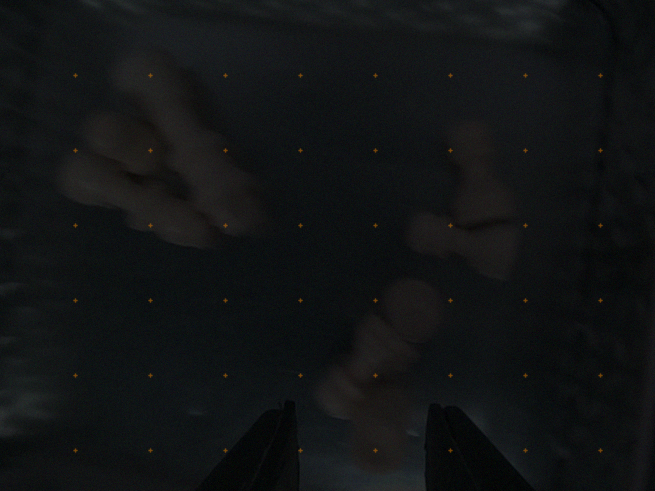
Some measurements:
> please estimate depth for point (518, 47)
14.8 centimeters
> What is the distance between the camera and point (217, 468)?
6.9 centimeters
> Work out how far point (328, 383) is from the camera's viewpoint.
14.2 centimeters
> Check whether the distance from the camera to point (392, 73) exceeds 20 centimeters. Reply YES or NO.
NO
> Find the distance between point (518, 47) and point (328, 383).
10.7 centimeters
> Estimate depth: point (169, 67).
14.9 centimeters
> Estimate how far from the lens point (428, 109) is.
15.1 centimeters
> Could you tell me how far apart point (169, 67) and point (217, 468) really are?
11.5 centimeters
